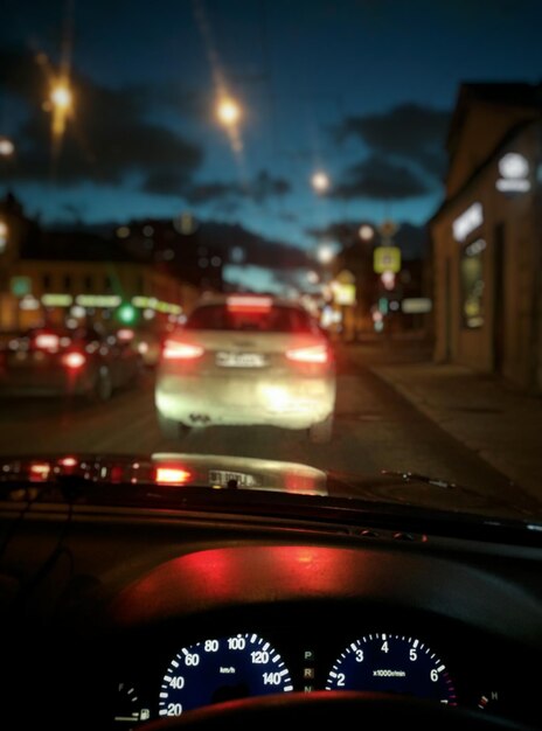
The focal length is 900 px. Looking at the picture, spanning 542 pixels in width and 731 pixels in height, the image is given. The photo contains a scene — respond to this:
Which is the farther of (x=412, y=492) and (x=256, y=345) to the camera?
(x=256, y=345)

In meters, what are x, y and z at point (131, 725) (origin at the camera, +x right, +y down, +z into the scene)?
(-0.41, 1.07, 2.68)

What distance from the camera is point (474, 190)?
2417cm

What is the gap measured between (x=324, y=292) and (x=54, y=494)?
6036 centimetres

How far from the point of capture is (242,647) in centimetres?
284

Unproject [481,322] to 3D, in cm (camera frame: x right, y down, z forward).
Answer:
(561, -113, 2405)

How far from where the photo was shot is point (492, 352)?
22641 millimetres

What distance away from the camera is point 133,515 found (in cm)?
315

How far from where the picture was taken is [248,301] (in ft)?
35.9

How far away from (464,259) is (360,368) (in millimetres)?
4611

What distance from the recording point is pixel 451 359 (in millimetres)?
29688

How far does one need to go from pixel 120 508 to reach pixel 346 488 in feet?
3.28

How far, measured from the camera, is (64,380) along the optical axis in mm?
16984

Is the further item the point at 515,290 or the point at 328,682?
the point at 515,290

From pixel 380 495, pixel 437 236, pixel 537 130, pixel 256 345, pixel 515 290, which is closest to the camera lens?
pixel 380 495

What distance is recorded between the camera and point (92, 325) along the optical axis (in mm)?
20516

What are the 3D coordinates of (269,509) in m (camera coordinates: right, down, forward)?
(-0.01, 0.52, 3.24)

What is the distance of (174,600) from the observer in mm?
2822

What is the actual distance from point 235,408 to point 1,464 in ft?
20.0

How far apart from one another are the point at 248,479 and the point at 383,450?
717 centimetres

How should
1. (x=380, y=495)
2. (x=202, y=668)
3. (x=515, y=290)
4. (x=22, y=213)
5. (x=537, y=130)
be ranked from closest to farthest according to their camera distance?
(x=202, y=668) < (x=380, y=495) < (x=537, y=130) < (x=515, y=290) < (x=22, y=213)

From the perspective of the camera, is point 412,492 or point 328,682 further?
point 412,492

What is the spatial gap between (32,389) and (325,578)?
15.1 m
